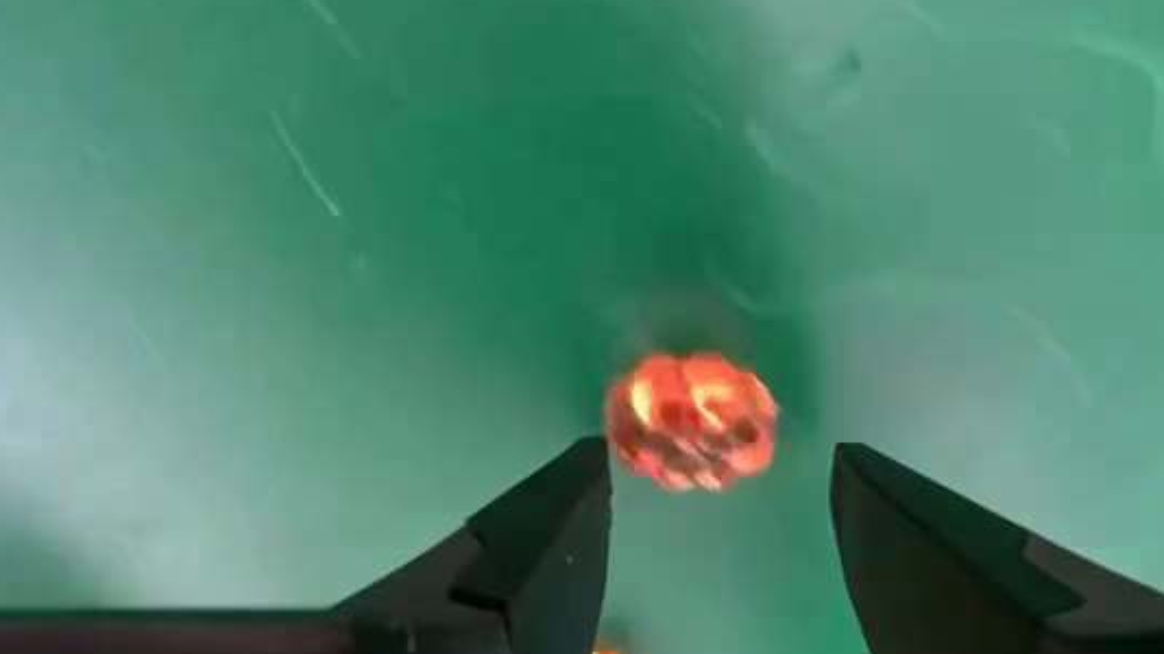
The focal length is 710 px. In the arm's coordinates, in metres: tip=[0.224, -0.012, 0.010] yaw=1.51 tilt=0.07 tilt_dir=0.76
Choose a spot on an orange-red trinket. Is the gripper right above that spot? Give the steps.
Orange-red trinket: pixel (696, 417)
Spot straight below the gripper: (727, 469)
Gap right in the image ≈ -0.006 m
Gap up in the image ≈ 0.009 m
Image right, in the arm's axes = (cos(yaw), sin(yaw)) = (cos(1.51), sin(1.51)) = (0.061, 0.998)
Image up, in the arm's axes = (-sin(yaw), cos(yaw)) = (-0.998, 0.061)
Move = gap right × image right + gap up × image up = -0.006 × (0.061, 0.998) + 0.009 × (-0.998, 0.061) = (-0.009, -0.005) m
New position = tip + move = (0.224, -0.012) + (-0.009, -0.005) = (0.215, -0.017) m
Length of the move = √((-0.009)² + (-0.005)²) = 0.010 m
Lined up (within 0.02 m)? 0.010 < 0.02, so yes
